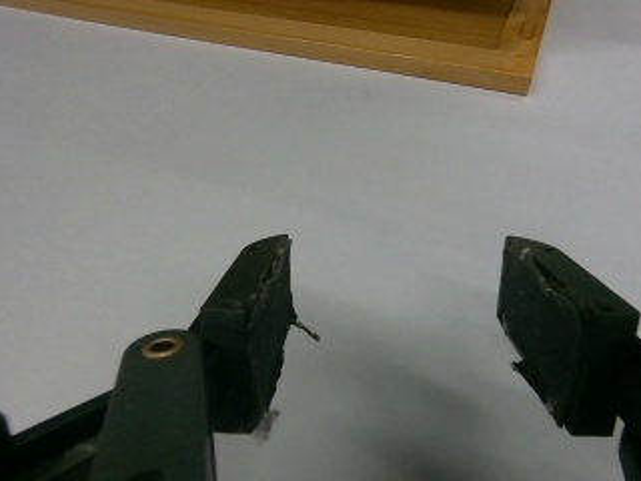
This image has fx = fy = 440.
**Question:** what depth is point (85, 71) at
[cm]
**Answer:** 25.0 centimeters

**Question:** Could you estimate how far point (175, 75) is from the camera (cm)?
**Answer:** 23.8 centimeters

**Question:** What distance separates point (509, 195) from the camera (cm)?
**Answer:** 16.2 centimeters

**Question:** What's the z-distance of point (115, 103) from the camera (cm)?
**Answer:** 22.7 centimeters

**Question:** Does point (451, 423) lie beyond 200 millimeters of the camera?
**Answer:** No

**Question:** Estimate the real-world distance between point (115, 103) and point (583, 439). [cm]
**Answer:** 24.2 centimeters

